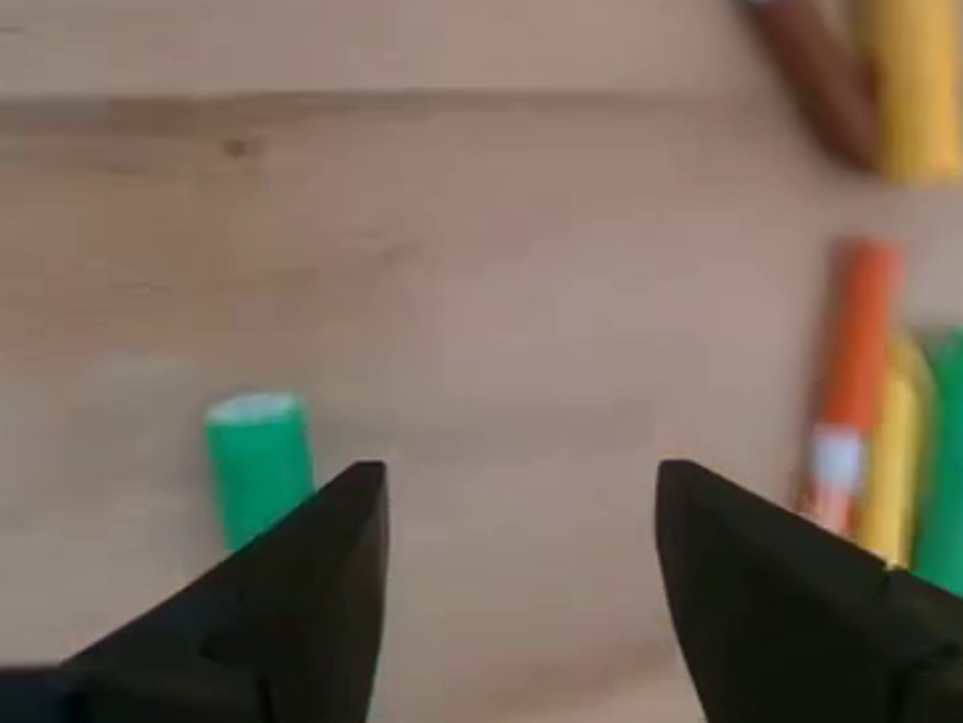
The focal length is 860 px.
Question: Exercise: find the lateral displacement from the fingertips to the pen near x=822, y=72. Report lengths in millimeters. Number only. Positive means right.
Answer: 70

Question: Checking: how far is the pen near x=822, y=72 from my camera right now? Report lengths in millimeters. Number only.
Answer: 184

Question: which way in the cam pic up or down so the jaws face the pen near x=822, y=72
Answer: up

